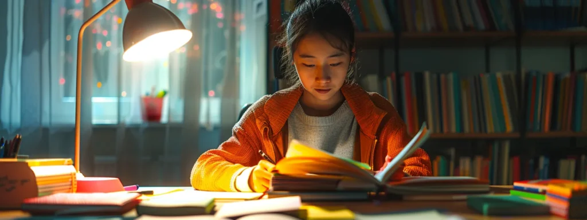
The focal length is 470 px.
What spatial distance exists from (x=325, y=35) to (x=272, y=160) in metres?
0.38

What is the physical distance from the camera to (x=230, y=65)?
7.10ft

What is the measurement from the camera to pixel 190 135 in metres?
2.16

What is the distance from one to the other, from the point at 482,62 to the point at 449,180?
5.38 feet

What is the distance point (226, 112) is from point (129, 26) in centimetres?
118

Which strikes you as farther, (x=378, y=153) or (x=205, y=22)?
(x=205, y=22)

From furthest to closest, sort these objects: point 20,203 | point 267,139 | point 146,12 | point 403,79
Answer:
point 403,79, point 267,139, point 146,12, point 20,203

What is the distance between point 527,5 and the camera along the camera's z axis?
2029 millimetres

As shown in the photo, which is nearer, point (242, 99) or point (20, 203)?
point (20, 203)

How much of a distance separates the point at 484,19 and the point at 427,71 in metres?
0.32

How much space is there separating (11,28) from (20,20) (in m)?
0.05

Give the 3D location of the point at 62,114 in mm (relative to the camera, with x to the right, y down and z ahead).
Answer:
(-1067, 20, 2164)

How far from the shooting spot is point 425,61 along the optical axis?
7.64 feet

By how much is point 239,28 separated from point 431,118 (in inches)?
37.9

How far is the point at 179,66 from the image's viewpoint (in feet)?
7.08

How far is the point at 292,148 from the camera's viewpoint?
800 millimetres

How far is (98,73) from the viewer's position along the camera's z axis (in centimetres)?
217

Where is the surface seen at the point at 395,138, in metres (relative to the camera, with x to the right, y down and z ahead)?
(0.28, 0.08, 1.28)

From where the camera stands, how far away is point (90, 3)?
2.14 m

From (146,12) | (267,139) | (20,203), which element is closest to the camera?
(20,203)

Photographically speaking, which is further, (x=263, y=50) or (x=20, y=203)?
(x=263, y=50)

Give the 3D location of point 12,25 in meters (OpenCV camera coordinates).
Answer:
(-1.28, -0.39, 2.14)

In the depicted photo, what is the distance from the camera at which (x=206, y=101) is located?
219 cm
